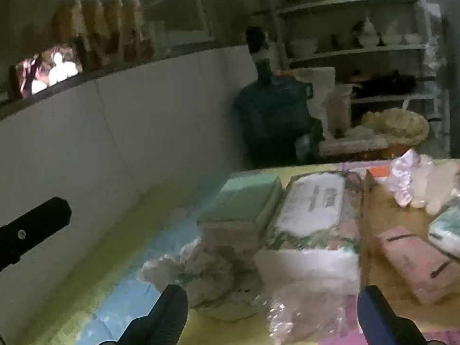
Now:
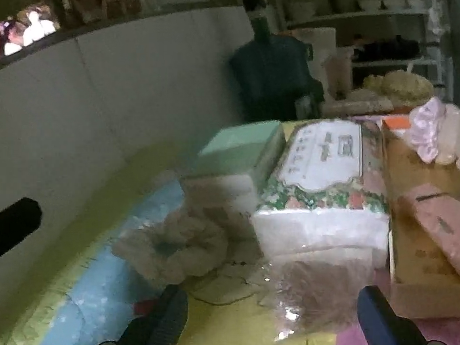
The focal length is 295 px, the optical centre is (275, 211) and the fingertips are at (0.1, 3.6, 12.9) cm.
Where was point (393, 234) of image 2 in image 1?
[364, 268]
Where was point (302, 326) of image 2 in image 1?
[291, 337]
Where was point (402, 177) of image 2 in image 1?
[379, 220]
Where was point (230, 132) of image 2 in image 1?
[236, 181]
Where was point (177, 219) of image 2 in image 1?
[193, 254]
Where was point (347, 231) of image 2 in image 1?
[325, 267]
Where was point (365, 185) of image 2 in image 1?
[341, 232]
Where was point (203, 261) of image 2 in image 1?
[215, 288]
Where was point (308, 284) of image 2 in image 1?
[296, 307]
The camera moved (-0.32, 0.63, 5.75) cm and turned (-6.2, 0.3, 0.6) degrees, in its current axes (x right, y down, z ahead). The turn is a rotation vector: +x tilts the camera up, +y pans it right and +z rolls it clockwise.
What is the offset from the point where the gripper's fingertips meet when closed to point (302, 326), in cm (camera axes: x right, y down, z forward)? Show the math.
Same point in image 1: (291, 337)
Lens distortion: too large to triangulate
Depth by eye ~ 14.9 cm
Right of the camera ~ 1.5 cm
Down from the camera ~ 6.2 cm
Offset = (right, down, depth) - fingertips = (1.5, 6.2, 14.9) - (0.1, 3.6, 12.9) = (1.4, 2.6, 2.0) cm
Between the fingers? no
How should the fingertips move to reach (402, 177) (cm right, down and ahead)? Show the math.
Same point in image 1: (379, 220)
Lens distortion: too large to triangulate
Depth by eye ~ 25.4 cm
Right of the camera ~ 11.8 cm
Down from the camera ~ -3.1 cm
Offset = (right, down, depth) - fingertips = (11.8, -3.1, 25.4) - (0.1, 3.6, 12.9) = (11.7, -6.7, 12.5) cm
Between the fingers? no
